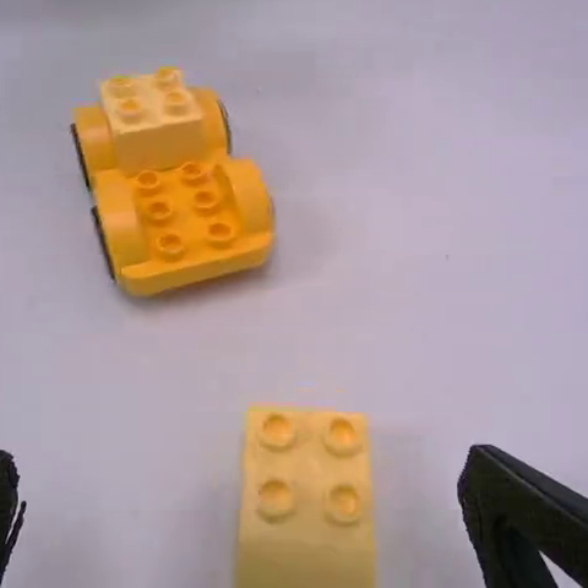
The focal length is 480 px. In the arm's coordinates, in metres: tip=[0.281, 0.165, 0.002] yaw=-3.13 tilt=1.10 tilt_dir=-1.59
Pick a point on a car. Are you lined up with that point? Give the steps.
Car: at (195, 227)
Where the gripper would land, going straight down: (239, 501)
Gap right in the picture ≈ -0.014 m
Gap up in the picture ≈ 0.090 m
Picture right, in the arm's axes = (cos(yaw), sin(yaw)) = (cos(-3.13), sin(-3.13)) = (-1.000, -0.012)
Picture up, in the arm's axes = (-sin(yaw), cos(yaw)) = (0.012, -1.000)
Move = gap right × picture right + gap up × picture up = -0.014 × (-1.000, -0.012) + 0.090 × (0.012, -1.000) = (0.015, -0.090) m
Goal = tip + move = (0.281, 0.165) + (0.015, -0.090) = (0.296, 0.075) m
Length of the move = √(0.015² + (-0.090)²) = 0.091 m
Lined up (within 0.02 m)? 0.091 ≥ 0.02, so no
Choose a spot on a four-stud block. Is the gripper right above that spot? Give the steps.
Four-stud block: at (308, 515)
Where the gripper would land, going straight down: (239, 501)
Gap right in the picture ≈ 0.016 m
Gap up in the picture ≈ -0.003 m
Picture right, in the arm's axes = (cos(yaw), sin(yaw)) = (cos(-3.13), sin(-3.13)) = (-1.000, -0.012)
Picture up, in the arm's axes = (-sin(yaw), cos(yaw)) = (0.012, -1.000)
Move = gap right × picture right + gap up × picture up = 0.016 × (-1.000, -0.012) + (-0.003) × (0.012, -1.000) = (-0.016, 0.003) m
Goal = tip + move = (0.281, 0.165) + (-0.016, 0.003) = (0.265, 0.168) m
Length of the move = √((-0.016)² + 0.003²) = 0.016 m
Lined up (within 0.02 m)? 0.016 < 0.02, so yes
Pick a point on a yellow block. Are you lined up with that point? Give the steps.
Yellow block: at (151, 119)
Where the gripper would land, going straight down: (239, 501)
Gap right in the picture ≈ -0.031 m
Gap up in the picture ≈ 0.124 m
Picture right, in the arm's axes = (cos(yaw), sin(yaw)) = (cos(-3.13), sin(-3.13)) = (-1.000, -0.012)
Picture up, in the arm's axes = (-sin(yaw), cos(yaw)) = (0.012, -1.000)
Move = gap right × picture right + gap up × picture up = -0.031 × (-1.000, -0.012) + 0.124 × (0.012, -1.000) = (0.032, -0.124) m
Goal = tip + move = (0.281, 0.165) + (0.032, -0.124) = (0.313, 0.041) m
Length of the move = √(0.032² + (-0.124)²) = 0.128 m
Lined up (within 0.02 m)? 0.128 ≥ 0.02, so no
